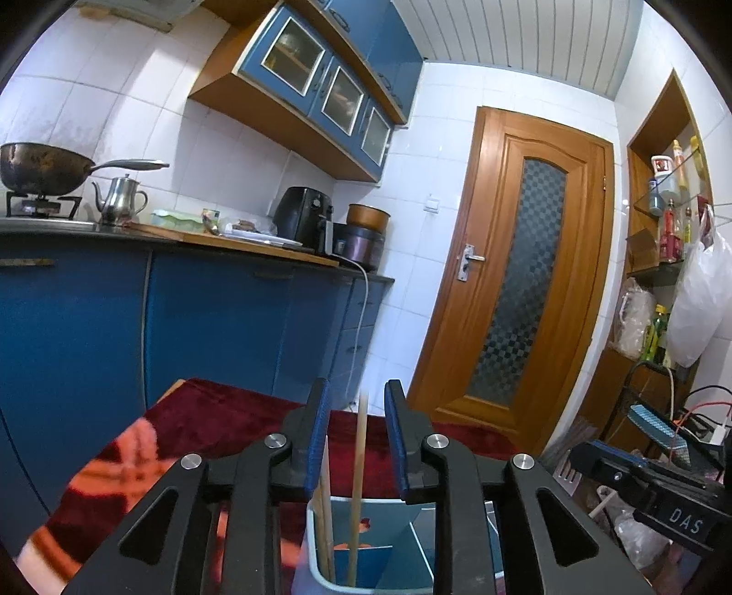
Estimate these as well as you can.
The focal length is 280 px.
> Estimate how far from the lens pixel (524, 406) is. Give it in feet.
The depth is 4 feet.
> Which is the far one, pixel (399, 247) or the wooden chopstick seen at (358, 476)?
It would be pixel (399, 247).
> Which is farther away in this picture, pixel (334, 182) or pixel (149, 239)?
Pixel (334, 182) is farther.
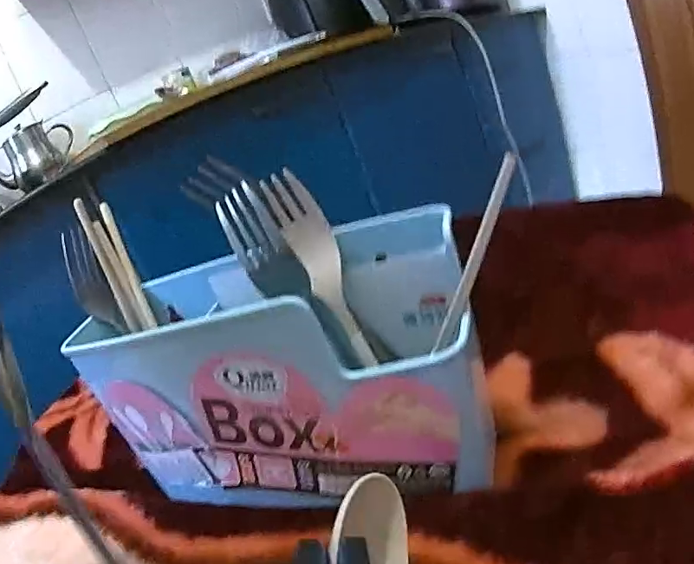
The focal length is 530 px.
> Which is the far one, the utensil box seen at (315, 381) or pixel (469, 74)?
It would be pixel (469, 74).
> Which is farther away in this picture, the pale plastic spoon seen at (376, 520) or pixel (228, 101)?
Pixel (228, 101) is farther.
